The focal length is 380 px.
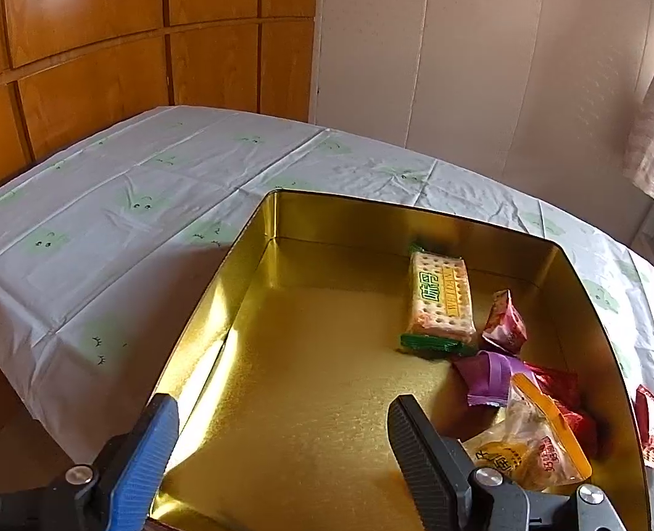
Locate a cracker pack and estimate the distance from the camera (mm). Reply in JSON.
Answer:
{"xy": [440, 301], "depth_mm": 276}

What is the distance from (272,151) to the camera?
1.679 ft

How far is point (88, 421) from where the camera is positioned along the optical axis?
0.192m

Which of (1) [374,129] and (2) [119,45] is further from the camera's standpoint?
(1) [374,129]

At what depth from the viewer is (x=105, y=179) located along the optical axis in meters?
0.426

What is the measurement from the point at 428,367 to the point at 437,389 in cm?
1.8

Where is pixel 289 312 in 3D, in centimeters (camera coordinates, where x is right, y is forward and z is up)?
(-2.8, 28.0, -3.5)

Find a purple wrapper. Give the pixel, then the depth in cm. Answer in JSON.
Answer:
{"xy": [488, 377], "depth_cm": 21.1}

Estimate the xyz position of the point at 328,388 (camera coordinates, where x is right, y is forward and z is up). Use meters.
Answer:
(0.002, 0.232, -0.077)

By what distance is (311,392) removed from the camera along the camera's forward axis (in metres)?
0.228

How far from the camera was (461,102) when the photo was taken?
4.021 feet

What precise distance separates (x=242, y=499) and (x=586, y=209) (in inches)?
58.77

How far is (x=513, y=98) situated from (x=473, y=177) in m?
0.895

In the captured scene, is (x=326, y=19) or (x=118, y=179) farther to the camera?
(x=326, y=19)

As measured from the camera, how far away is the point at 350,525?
16.4 centimetres

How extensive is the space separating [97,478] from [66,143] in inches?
28.72

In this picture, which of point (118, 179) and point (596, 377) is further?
point (118, 179)

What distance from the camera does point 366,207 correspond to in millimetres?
325

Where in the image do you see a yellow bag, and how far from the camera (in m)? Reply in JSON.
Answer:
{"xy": [527, 448], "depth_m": 0.168}

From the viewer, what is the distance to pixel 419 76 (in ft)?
4.062
